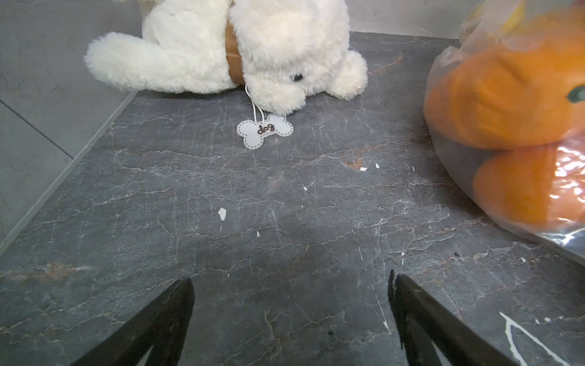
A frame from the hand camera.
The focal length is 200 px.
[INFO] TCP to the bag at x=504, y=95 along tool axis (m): 0.061
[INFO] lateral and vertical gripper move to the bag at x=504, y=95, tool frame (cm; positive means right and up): +12.2, +7.3
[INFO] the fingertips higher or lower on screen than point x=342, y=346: higher
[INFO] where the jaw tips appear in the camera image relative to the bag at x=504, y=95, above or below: below
